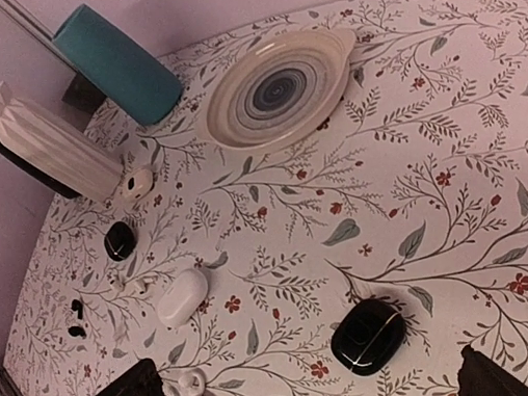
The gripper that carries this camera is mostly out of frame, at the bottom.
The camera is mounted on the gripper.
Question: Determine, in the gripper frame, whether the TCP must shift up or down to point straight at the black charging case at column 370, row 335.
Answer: down

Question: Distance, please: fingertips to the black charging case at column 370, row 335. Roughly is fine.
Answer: 6 in

